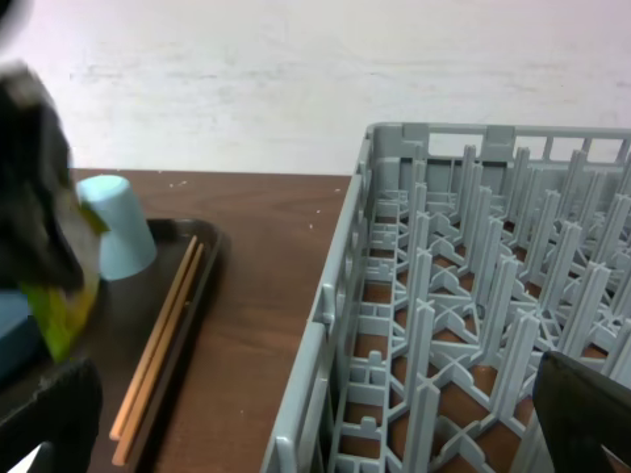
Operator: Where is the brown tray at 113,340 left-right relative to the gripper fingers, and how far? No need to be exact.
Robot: left by 0.17 metres
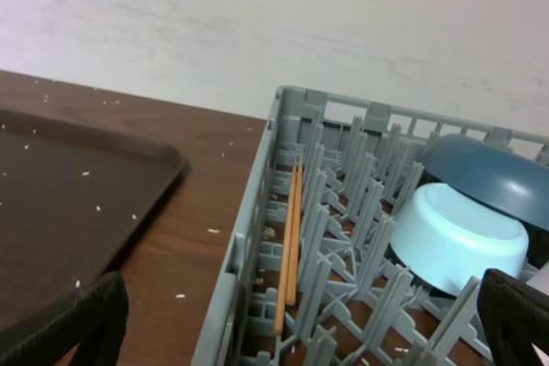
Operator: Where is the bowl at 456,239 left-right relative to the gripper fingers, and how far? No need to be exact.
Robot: right by 0.11 metres
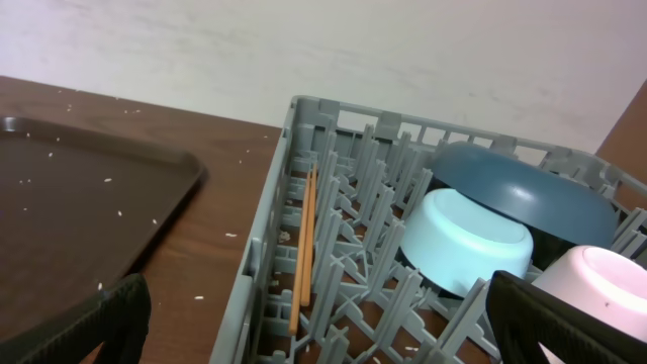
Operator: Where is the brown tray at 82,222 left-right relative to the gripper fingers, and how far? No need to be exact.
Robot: left by 0.23 metres
